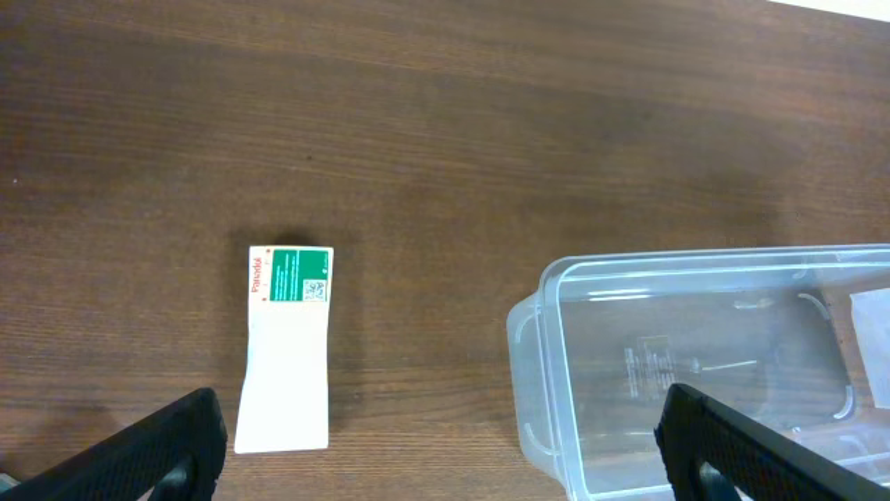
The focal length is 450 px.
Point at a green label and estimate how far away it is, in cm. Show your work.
Position in the image: (298, 265)
Endpoints: (272, 274), (328, 276)
Size in pixels = √((328 - 272)² + (276 - 274)²) = 56 px
Physical size ≈ 3.3 cm
Depth = focal length × physical size / size in pixels = 450 × 3.3 / 56 = 26.5 cm
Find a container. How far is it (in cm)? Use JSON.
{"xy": [721, 320], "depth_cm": 36.3}
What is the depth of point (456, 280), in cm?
33.1
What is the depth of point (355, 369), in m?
0.30
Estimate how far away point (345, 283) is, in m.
0.31
